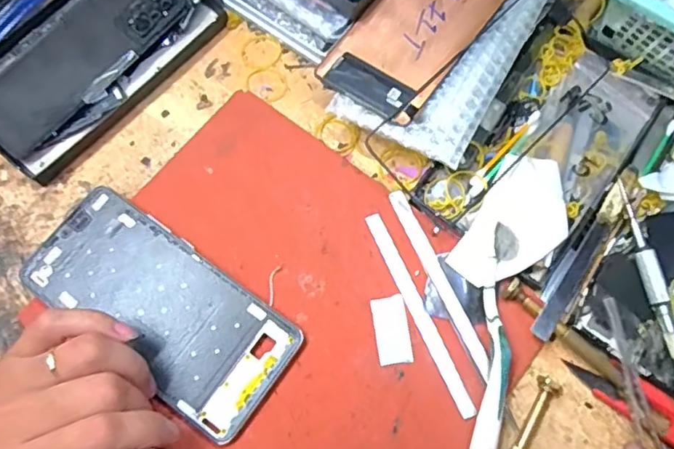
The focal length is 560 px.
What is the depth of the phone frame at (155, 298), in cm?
33.0
